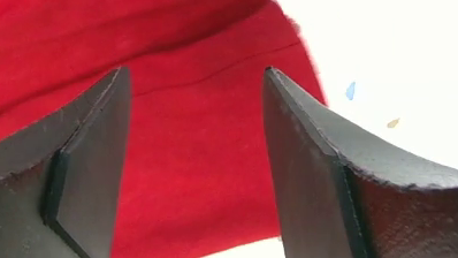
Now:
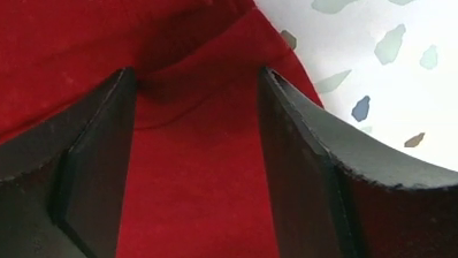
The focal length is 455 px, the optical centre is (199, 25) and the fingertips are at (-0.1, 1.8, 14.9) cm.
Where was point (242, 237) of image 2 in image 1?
[245, 195]
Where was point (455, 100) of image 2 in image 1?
[425, 89]
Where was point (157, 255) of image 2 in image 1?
[173, 206]
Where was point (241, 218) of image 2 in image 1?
[246, 176]
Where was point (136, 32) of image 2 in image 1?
[179, 7]
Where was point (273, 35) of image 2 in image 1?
[285, 24]
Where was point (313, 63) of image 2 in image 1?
[313, 46]
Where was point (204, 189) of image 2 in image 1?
[221, 146]
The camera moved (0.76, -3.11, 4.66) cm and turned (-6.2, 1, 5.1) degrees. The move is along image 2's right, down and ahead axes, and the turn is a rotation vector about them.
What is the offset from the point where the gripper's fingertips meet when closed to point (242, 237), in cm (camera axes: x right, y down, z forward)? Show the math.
Match in image 1: (245, 195)
Lens distortion: small
Corrected for the turn = (245, 195) rotated by (6.2, -1, -5.1) degrees = (248, 136)
Disparity in y = 136 - 237 = -101 px
Pixels from centre = 136 - 25 = 111 px
Depth = (focal length * move down - pixels from centre * move ahead) / disparity = (455 * (-3.11) - 111 * 4.66) / (-101) = (-1415.05 - 517.26) / (-101) = -1932.31 / (-101) = 19.1 cm
Right of the camera = (x - centre x) * depth / focal length = (242 - 199) * 19.1 / 455 = 1.8 cm
Down from the camera = (y - centre y) * depth / focal length = (237 - 25) * 19.1 / 455 = 8.9 cm
Offset = (right, down, depth) - fingertips = (1.8, 8.9, 19.1) - (-0.1, 1.8, 14.9) = (1.9, 7.1, 4.2) cm
Between the fingers? no
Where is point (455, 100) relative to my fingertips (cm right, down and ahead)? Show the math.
Match in image 1: (425, 89)
Lens distortion: small
Corrected for the turn = (425, 89) rotated by (6.2, -1, -5.1) degrees = (416, 19)
Disparity in y = 19 - 100 = -81 px
Pixels from centre = 19 - 25 = -6 px
Depth = (focal length * move down - pixels from centre * move ahead) / disparity = (455 * (-3.11) - (-6) * 4.66) / (-81) = (-1415.05 - (-27.96)) / (-81) = -1387.09 / (-81) = 17.1 cm
Right of the camera = (x - centre x) * depth / focal length = (455 - 199) * 17.1 / 455 = 9.6 cm
Down from the camera = (y - centre y) * depth / focal length = (100 - 25) * 17.1 / 455 = 2.8 cm
Offset = (right, down, depth) - fingertips = (9.6, 2.8, 17.1) - (-0.1, 1.8, 14.9) = (9.7, 1.0, 2.2) cm
Between the fingers? no
